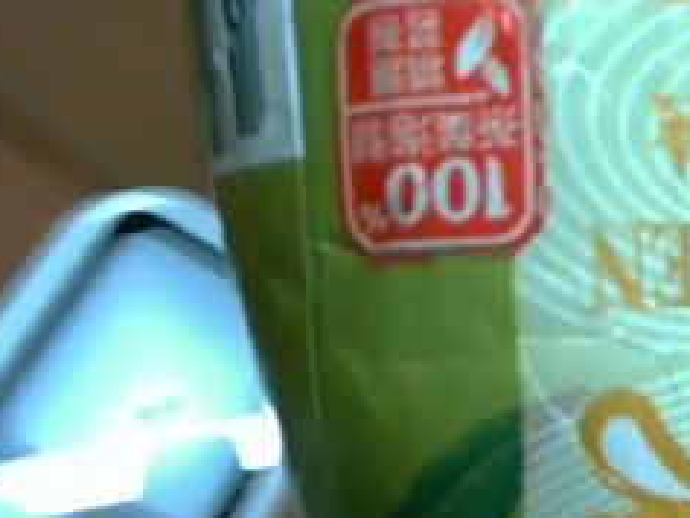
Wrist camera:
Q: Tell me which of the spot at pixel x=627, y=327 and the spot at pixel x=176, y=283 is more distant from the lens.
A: spot at pixel x=176, y=283
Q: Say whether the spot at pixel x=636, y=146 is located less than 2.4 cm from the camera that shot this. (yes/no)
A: No.
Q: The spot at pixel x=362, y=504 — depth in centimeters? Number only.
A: 6.6
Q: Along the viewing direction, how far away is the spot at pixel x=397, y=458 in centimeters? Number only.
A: 6.4
